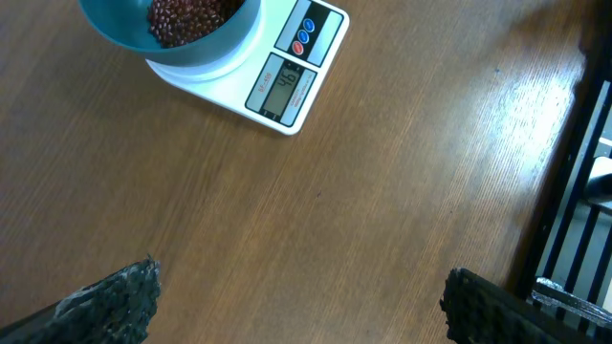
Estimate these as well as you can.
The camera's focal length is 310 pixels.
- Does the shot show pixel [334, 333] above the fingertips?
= No
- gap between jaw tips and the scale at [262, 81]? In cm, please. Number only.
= 27.3
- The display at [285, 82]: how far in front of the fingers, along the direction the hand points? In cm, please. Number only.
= 26.9
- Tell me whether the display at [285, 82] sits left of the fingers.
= Yes
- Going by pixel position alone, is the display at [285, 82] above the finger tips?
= Yes
